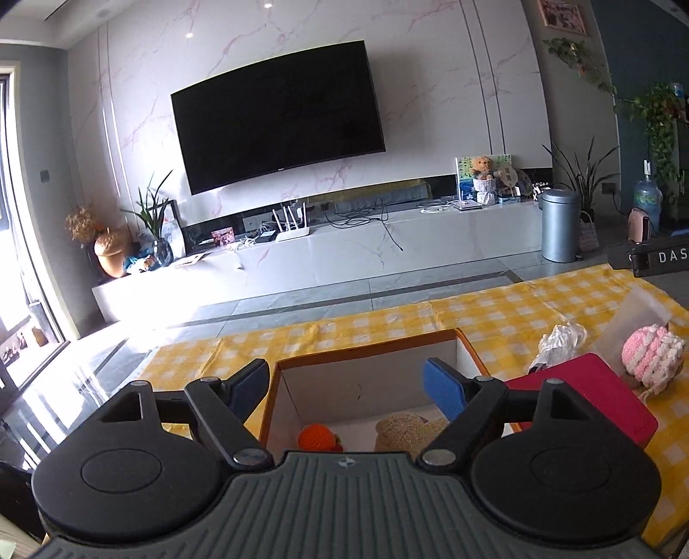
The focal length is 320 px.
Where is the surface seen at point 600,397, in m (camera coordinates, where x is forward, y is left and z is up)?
(0.197, -0.217, -0.094)

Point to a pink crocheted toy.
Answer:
(653,351)

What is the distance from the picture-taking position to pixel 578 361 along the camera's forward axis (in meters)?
0.244

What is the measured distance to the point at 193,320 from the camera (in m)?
1.768

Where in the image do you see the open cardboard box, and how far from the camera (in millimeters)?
[366, 351], 353 millimeters

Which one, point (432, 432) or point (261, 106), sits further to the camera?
point (261, 106)

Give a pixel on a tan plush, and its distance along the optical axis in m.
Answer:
(407,430), 0.297 m

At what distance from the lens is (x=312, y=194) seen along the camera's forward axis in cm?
190.8

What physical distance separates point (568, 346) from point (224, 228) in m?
2.032

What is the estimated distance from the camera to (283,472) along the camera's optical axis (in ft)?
0.183

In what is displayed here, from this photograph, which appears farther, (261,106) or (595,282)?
(261,106)

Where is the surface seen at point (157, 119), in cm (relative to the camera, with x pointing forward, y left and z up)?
(165.4, 124.7, 111.5)

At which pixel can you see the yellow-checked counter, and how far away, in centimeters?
(474, 310), 58.3 centimeters

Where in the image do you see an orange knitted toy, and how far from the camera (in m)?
(317,437), 0.328 m

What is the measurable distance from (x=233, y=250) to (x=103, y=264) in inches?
42.07

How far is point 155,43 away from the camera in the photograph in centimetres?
141.4

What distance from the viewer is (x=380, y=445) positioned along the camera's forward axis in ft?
1.032

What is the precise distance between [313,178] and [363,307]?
2.838 ft

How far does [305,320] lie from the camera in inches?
60.75

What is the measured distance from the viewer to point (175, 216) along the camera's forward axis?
1924 mm

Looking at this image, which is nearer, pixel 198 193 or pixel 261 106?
pixel 261 106

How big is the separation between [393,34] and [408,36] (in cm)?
9.3
